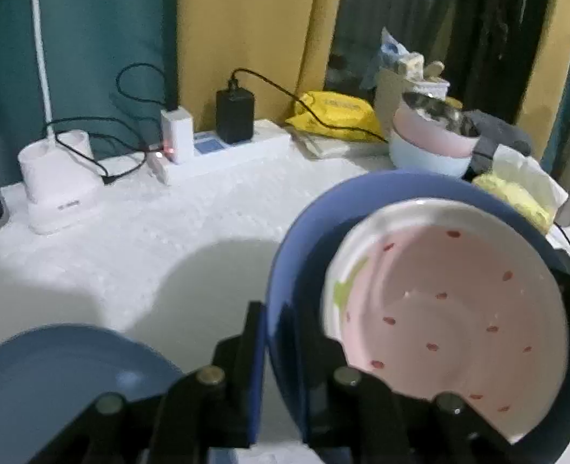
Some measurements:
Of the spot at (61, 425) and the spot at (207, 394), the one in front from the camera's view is the spot at (207, 394).
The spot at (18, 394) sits 0.15m from the camera.
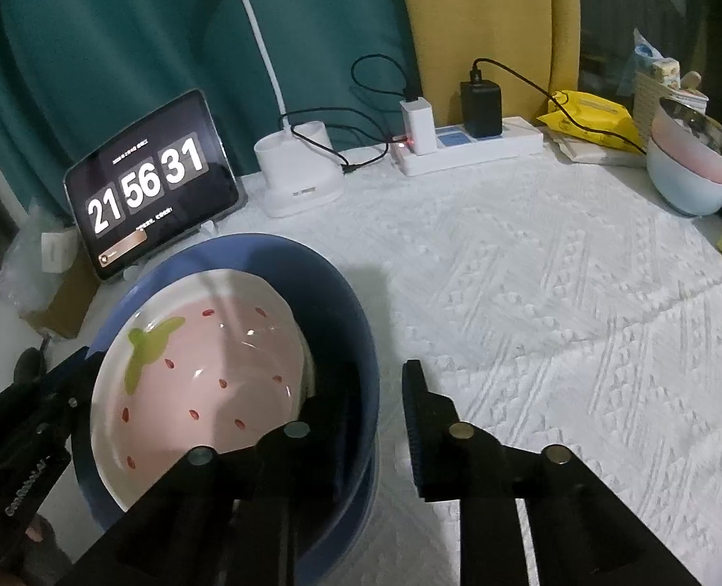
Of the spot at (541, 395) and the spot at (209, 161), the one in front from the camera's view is the spot at (541, 395).
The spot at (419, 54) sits 0.30m from the camera.
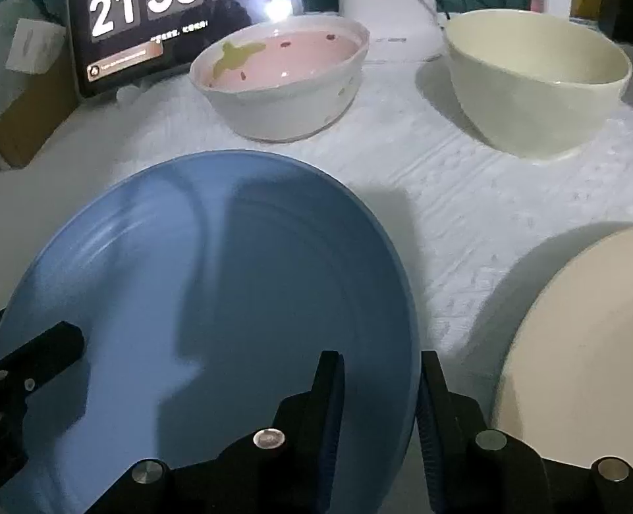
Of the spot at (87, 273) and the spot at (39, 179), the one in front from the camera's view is the spot at (87, 273).
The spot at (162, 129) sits 0.31m from the camera.
